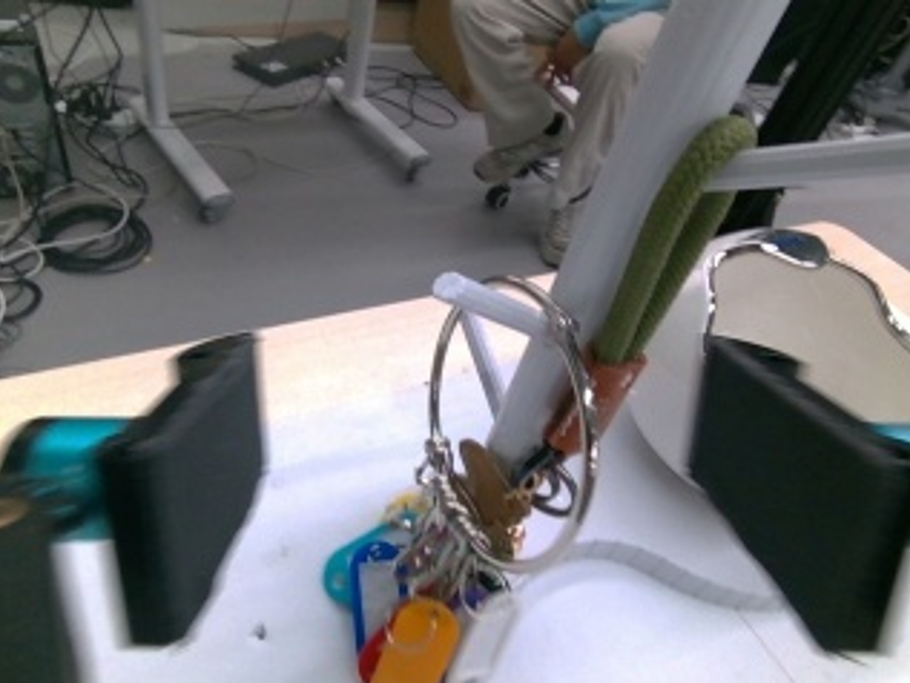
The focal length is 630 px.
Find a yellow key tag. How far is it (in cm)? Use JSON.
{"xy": [423, 638], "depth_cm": 21.1}
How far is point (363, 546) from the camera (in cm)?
24.4
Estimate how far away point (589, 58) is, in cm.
119.9
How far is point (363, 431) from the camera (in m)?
0.305
